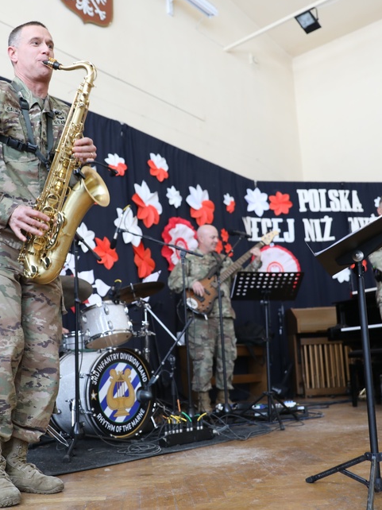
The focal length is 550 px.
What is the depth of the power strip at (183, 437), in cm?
365.4
